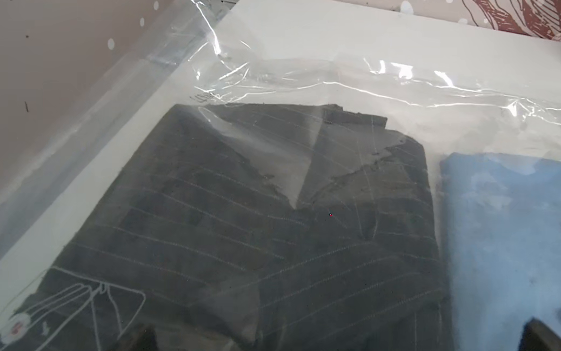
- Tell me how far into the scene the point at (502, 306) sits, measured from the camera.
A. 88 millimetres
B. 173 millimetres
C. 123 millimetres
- B
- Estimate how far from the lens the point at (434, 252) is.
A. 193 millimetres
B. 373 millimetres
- A
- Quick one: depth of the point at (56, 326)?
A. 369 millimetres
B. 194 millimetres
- B
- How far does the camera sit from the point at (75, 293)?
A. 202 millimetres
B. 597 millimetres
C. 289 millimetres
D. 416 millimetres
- A
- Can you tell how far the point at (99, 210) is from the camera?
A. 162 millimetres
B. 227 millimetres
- B
